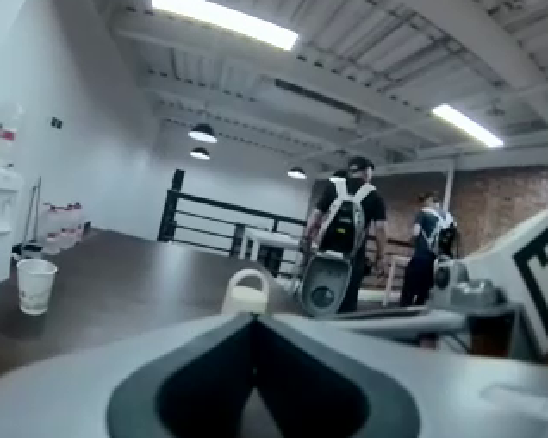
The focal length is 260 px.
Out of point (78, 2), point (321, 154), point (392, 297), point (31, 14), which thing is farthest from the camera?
point (321, 154)

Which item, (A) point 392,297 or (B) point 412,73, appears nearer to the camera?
(B) point 412,73

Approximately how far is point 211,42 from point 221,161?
2235 millimetres

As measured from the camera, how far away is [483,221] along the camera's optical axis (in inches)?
129.01

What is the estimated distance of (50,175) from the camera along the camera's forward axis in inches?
78.94

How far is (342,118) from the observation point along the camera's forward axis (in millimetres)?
3667

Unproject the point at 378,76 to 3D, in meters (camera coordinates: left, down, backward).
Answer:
(-1.299, -1.691, -2.793)

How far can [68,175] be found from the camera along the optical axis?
233.2 cm

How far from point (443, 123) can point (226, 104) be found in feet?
11.356

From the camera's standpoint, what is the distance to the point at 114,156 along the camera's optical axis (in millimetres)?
3533

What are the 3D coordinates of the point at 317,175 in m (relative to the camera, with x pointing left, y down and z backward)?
(-0.858, -0.844, -4.963)

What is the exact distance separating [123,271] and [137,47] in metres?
3.766

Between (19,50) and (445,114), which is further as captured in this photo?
(445,114)

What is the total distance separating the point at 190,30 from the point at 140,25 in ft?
1.904

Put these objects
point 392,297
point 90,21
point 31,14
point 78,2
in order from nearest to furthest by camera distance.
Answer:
point 31,14 < point 78,2 < point 90,21 < point 392,297

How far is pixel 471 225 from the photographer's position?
11.312ft

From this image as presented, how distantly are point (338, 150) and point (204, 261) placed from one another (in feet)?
13.799

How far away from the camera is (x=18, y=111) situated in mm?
1090

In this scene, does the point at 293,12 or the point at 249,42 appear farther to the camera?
the point at 249,42

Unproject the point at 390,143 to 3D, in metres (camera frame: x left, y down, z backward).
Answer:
(-2.067, -1.283, -4.299)

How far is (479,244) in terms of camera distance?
326.8 cm

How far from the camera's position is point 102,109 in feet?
8.786

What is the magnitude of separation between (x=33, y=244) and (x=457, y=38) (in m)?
3.786
